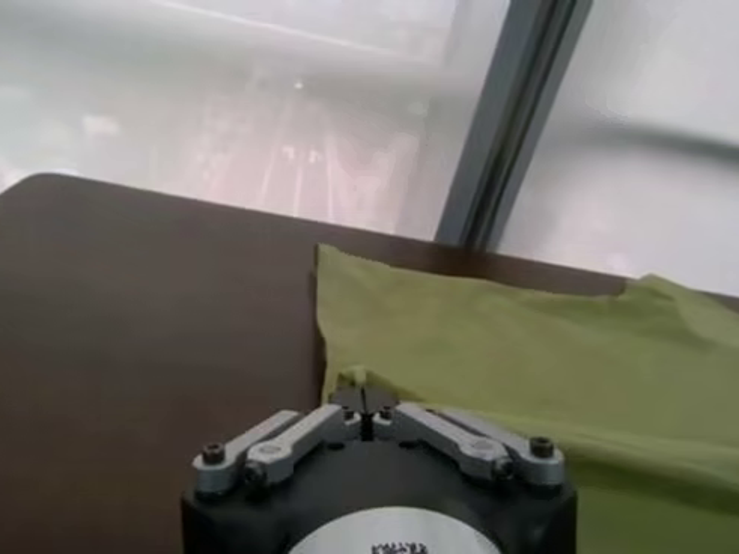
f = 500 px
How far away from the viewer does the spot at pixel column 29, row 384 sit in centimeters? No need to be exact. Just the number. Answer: 28
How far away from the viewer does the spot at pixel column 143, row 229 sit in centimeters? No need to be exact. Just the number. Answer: 45
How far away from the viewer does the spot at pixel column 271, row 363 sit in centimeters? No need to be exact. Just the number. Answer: 34
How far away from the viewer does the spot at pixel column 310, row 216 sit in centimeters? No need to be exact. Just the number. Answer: 73
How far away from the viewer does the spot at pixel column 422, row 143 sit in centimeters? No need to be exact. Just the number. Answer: 69
